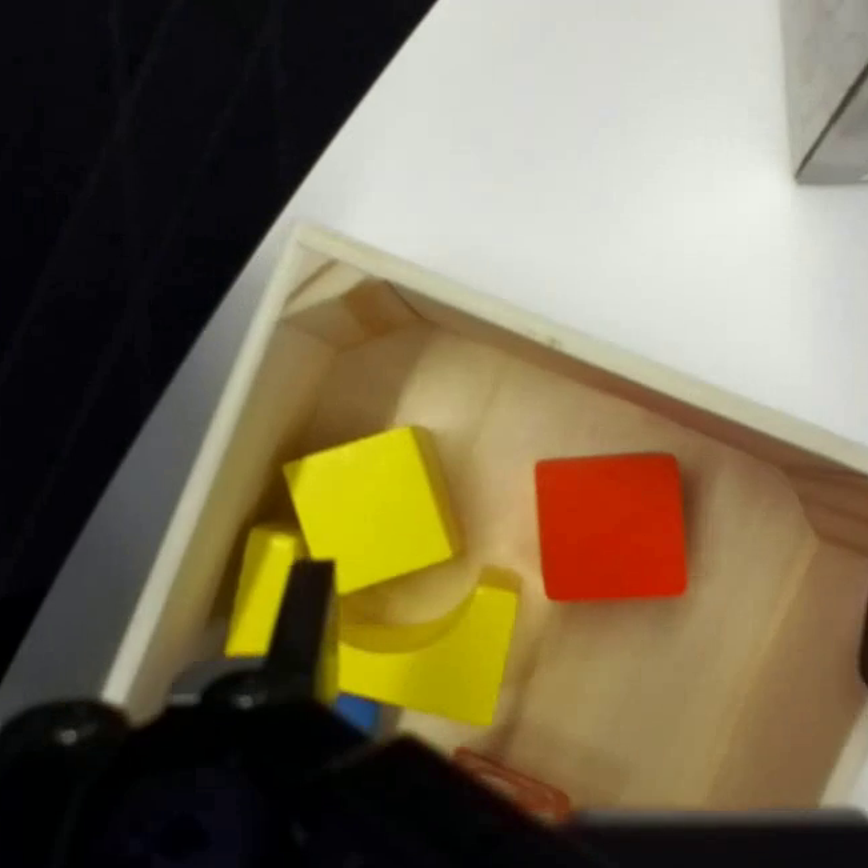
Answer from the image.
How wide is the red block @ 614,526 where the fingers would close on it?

The span of the red block @ 614,526 from edge to edge is 2.9 cm.

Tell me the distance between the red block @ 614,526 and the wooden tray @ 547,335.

Measured in 3D, the distance from the red block @ 614,526 to the wooden tray @ 547,335 is 4.9 cm.

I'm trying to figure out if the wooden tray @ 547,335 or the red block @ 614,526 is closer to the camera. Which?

When the wooden tray @ 547,335 and the red block @ 614,526 are compared by distance to the camera, the closer is the wooden tray.

